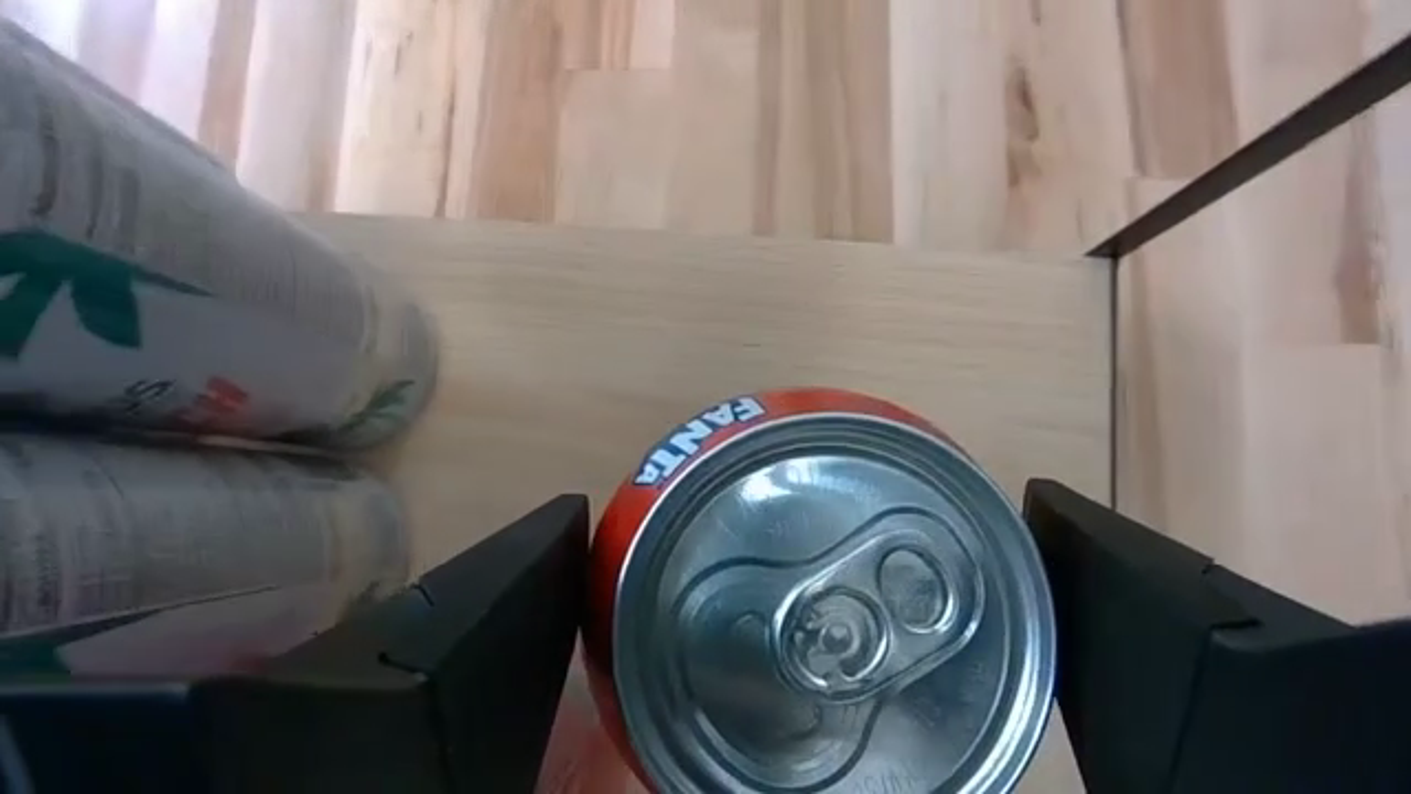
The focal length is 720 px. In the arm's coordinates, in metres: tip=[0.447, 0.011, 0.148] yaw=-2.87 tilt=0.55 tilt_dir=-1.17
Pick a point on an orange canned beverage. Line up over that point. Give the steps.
Orange canned beverage: pixel (821, 596)
Spot straight below the gripper: (775, 527)
Gap right in the image ~ 0.006 m
Gap up in the image ~ -0.009 m
Image right, in the arm's axes = (cos(yaw), sin(yaw)) = (cos(-2.87), sin(-2.87)) = (-0.963, -0.268)
Image up, in the arm's axes = (-sin(yaw), cos(yaw)) = (0.268, -0.963)
Move = gap right * image right + gap up * image up = 0.006 * (-0.963, -0.268) + (-0.009) * (0.268, -0.963) = (-0.008, 0.007) m
New position = tip + move = (0.447, 0.011) + (-0.008, 0.007) = (0.439, 0.018) m
Distance to move = sqrt((-0.008)**2 + 0.007**2) = 0.011 m
Lined up to begin with (within 0.02 m)? 0.011 < 0.02, so yes
